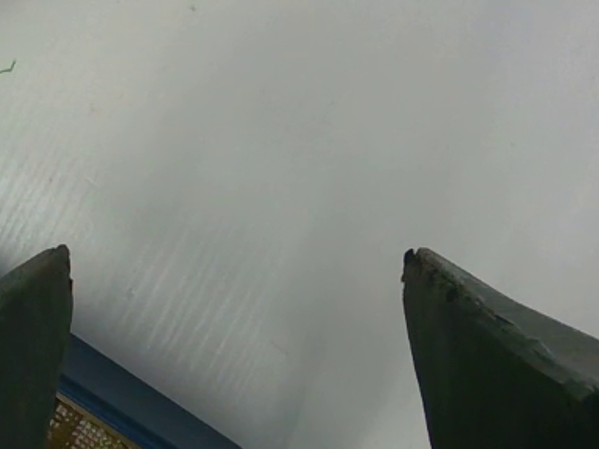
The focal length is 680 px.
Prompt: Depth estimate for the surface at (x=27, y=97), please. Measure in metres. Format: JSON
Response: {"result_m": 0.264}

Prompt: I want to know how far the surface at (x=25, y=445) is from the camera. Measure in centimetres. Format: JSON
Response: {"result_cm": 11.5}

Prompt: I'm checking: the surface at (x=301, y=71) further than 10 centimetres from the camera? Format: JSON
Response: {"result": true}

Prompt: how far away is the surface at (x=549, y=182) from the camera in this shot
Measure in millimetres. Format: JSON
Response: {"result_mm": 275}

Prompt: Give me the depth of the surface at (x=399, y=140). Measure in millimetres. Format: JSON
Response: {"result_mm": 272}

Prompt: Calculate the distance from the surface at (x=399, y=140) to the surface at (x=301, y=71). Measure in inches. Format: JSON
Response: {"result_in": 1.9}

